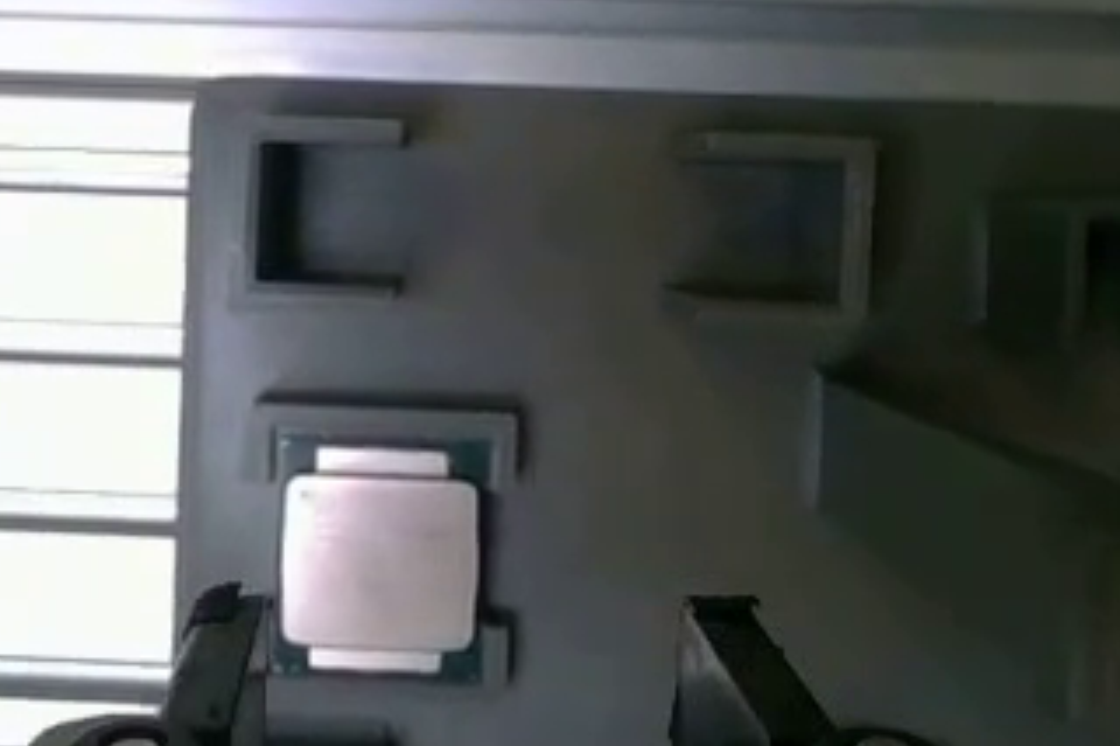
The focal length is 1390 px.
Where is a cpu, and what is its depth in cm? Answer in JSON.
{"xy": [383, 562], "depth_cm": 29.7}
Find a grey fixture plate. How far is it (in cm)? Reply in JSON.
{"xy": [645, 380], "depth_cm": 31.1}
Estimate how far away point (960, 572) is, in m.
0.222
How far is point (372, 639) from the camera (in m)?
0.298
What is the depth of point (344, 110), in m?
0.312
